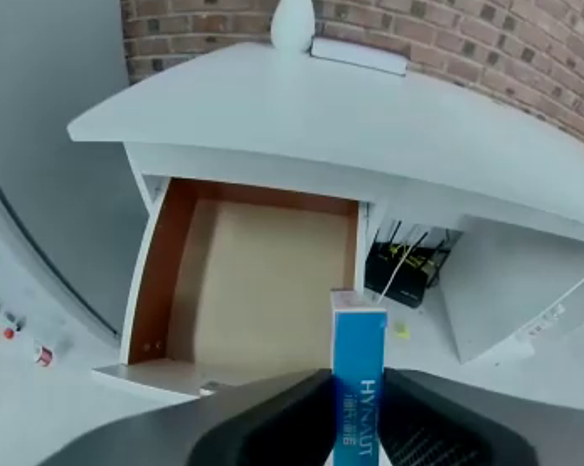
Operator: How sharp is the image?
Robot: The image is somewhat soft, with fine details looking slightly blurred.
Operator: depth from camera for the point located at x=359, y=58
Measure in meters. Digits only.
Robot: 0.533
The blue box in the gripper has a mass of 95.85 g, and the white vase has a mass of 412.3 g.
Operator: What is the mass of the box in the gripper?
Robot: The box in the gripper has a mass of 95.85 g.
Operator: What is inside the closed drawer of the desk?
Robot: The drawer is open, and it's empty.
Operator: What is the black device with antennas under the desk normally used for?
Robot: It looks like a router, which is used to connect devices to a network or the internet.
